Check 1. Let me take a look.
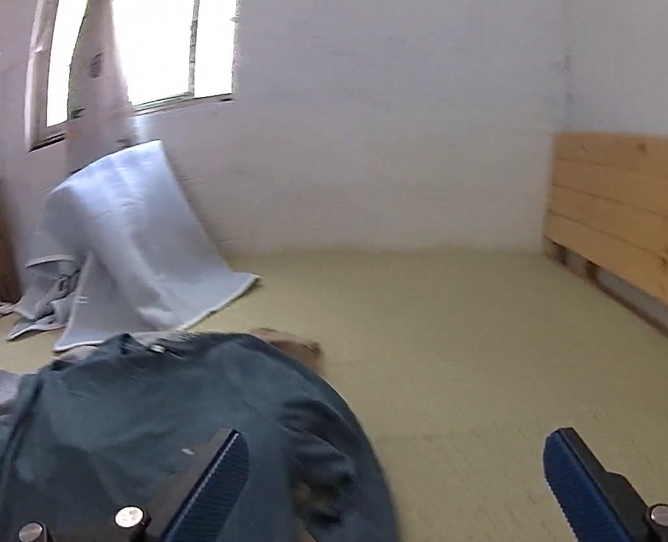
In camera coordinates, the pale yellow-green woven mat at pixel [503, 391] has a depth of 564 millimetres.
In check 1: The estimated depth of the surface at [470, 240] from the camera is 1353 millimetres.
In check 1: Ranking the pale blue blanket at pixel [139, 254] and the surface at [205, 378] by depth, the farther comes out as the pale blue blanket at pixel [139, 254].
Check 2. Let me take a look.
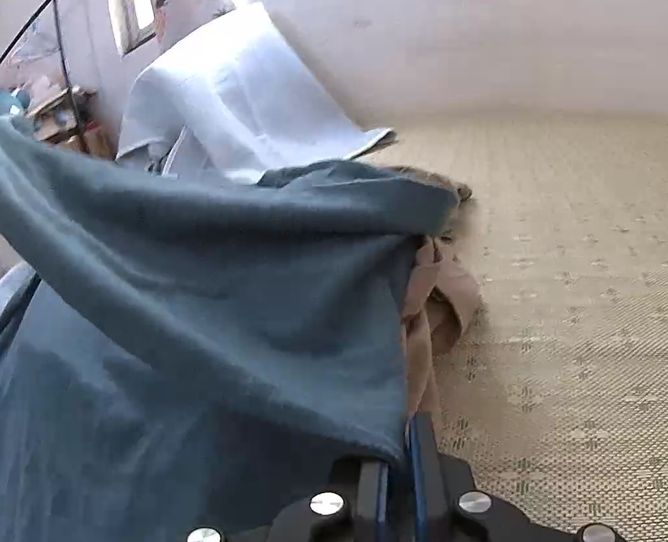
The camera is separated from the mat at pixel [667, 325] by 184 millimetres.
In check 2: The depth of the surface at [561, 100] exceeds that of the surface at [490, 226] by 500 millimetres.
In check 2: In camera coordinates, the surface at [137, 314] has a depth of 124 millimetres.
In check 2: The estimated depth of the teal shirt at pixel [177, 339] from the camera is 120 millimetres.
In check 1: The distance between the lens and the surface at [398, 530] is 339 millimetres.
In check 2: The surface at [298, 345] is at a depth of 138 millimetres.
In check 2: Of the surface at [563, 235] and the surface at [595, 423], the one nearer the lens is the surface at [595, 423].
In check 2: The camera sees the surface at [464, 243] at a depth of 338 millimetres.
